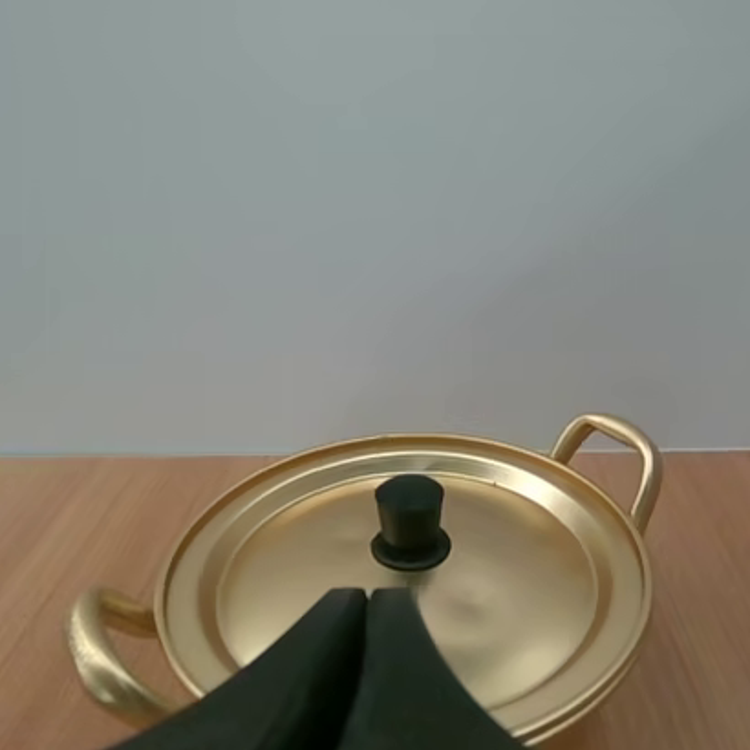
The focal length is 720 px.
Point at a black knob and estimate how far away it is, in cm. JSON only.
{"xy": [412, 540], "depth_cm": 23.5}
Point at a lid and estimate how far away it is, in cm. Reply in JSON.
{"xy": [522, 562], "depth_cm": 24.7}
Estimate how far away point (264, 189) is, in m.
0.37
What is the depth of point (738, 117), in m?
0.35
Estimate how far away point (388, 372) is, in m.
0.42
